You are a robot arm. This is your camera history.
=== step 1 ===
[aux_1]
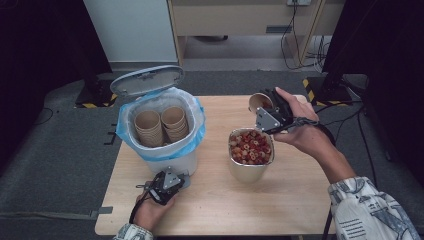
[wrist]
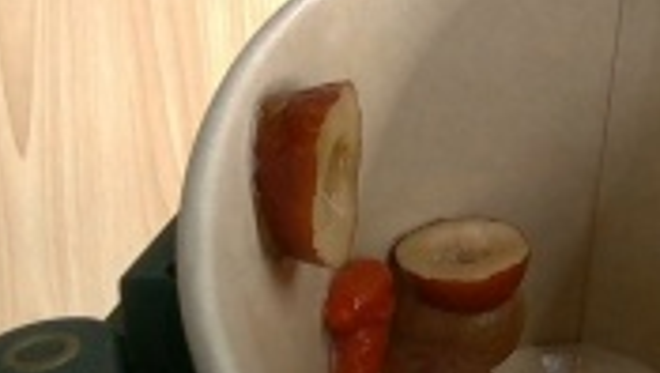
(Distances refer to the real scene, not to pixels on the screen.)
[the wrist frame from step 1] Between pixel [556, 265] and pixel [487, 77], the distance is 0.04 m.
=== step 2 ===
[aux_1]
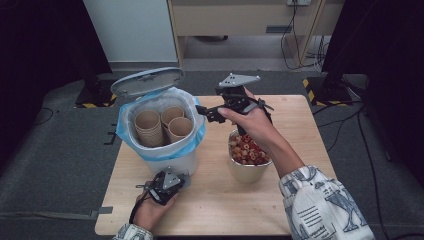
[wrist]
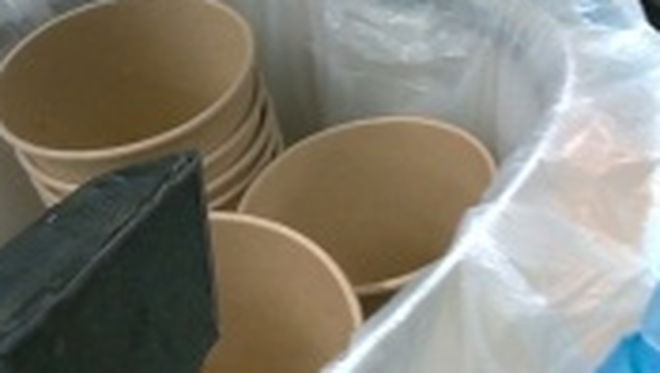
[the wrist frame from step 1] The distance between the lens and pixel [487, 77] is 0.11 m.
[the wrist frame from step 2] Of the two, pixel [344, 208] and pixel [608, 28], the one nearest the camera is pixel [608, 28].
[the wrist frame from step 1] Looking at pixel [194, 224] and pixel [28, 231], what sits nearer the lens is pixel [194, 224].
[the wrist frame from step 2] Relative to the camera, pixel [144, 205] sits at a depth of 0.08 m.
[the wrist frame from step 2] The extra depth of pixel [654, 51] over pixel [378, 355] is 0.06 m.
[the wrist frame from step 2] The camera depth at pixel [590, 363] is 0.16 m.
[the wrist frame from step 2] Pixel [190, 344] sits 0.09 m from the camera.
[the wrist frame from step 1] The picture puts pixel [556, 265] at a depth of 0.14 m.
